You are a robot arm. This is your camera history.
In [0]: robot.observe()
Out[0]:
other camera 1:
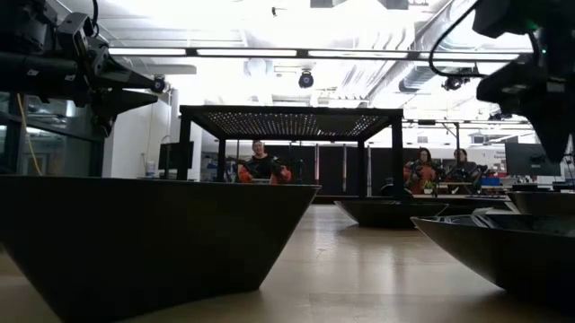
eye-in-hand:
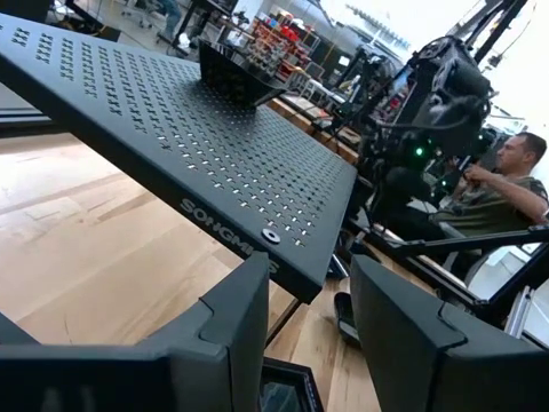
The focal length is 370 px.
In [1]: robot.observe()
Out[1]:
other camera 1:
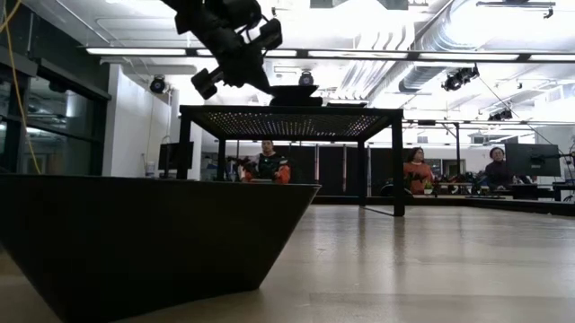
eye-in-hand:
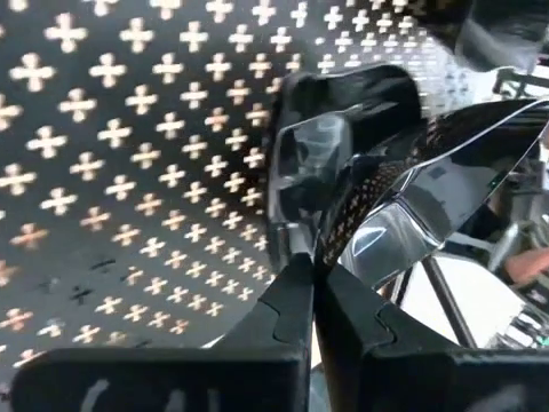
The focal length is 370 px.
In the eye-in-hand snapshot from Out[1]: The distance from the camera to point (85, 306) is 11.5cm.
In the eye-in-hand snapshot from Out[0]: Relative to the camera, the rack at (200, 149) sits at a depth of 20.5cm.
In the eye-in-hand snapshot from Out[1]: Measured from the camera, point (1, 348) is 10.3cm away.
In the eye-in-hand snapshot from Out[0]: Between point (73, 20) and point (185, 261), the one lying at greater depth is point (73, 20).
